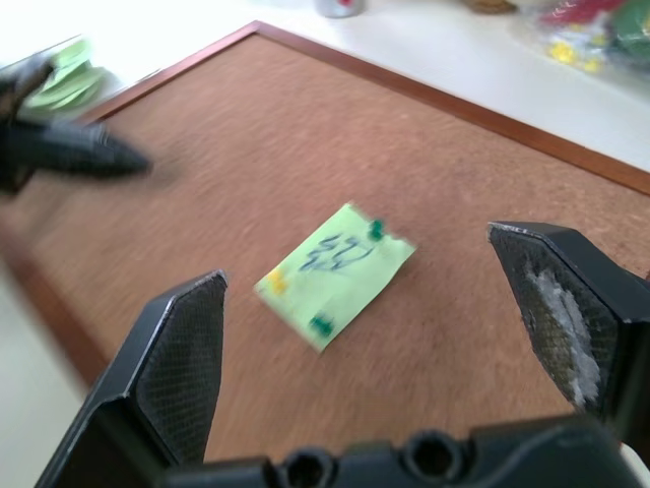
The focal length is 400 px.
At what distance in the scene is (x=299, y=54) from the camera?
0.359 m

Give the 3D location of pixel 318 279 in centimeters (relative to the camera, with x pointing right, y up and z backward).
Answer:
(-0.1, -2.0, -22.0)

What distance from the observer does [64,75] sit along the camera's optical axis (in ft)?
1.141

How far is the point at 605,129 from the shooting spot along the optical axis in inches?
11.68

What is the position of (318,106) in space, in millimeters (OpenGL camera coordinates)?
(-1, 107, -312)

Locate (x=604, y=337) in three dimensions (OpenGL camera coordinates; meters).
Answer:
(0.044, -0.015, -0.062)

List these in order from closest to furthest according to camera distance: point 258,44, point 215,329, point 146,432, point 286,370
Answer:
point 146,432, point 215,329, point 286,370, point 258,44

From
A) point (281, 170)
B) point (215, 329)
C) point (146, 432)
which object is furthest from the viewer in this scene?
point (281, 170)

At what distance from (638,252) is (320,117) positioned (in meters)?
0.223

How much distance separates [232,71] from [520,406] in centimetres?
32.4

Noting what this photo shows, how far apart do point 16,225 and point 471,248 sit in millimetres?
283

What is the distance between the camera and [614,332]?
0.195 ft

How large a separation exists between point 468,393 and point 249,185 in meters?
0.176

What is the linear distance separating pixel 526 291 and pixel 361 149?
0.692ft

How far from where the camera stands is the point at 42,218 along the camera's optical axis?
25.5 cm

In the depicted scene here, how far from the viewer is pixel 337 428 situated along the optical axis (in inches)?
6.93

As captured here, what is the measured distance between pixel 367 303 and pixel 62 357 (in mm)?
161

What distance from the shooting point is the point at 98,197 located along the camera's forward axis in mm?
262

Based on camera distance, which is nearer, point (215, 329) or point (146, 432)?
point (146, 432)

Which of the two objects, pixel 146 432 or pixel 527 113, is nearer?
pixel 146 432

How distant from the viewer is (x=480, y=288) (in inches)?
8.53

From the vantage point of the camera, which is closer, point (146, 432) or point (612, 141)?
point (146, 432)

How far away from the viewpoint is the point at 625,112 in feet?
1.003
